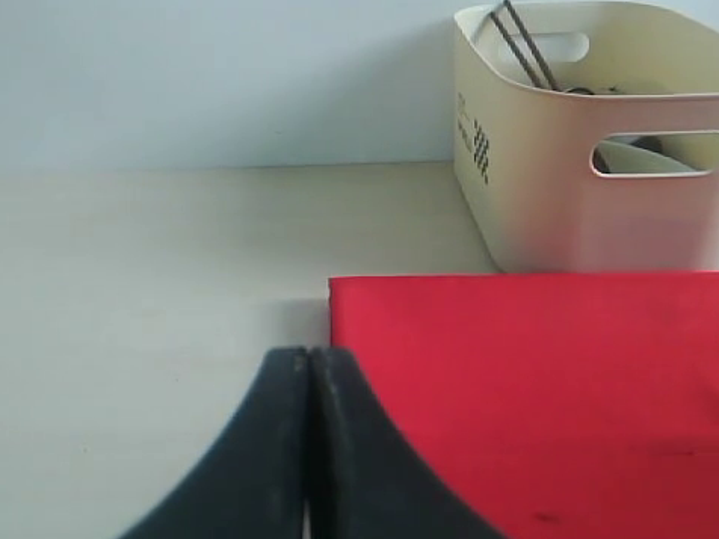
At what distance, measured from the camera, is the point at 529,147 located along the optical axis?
1.506ft

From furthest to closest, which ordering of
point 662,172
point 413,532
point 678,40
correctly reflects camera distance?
1. point 678,40
2. point 662,172
3. point 413,532

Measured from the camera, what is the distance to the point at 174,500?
75 millimetres

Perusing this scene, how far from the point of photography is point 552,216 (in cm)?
47.3

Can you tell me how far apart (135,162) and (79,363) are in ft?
0.93

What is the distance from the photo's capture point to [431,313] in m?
0.46

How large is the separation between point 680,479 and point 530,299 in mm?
135

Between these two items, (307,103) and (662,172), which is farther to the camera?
(307,103)

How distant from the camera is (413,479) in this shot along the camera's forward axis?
0.08 m

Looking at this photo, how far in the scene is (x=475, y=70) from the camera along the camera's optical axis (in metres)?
0.52

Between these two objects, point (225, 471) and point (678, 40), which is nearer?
point (225, 471)

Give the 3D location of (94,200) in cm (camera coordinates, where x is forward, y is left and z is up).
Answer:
(62.9, 23.0, 6.0)

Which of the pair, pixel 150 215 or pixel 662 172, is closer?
pixel 662 172

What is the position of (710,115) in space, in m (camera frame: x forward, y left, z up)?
(0.430, -0.196, 0.087)

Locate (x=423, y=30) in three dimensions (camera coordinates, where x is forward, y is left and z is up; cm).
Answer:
(63.0, -5.5, 20.5)

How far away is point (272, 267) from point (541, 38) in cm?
31.8

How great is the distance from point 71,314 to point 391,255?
0.23m

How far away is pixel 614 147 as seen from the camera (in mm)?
472

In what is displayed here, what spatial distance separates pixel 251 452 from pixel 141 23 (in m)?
0.59

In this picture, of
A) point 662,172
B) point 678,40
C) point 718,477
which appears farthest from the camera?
point 678,40

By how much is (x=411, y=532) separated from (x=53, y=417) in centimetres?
37.9

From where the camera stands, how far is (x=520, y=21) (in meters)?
0.62

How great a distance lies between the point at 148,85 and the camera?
0.64 metres
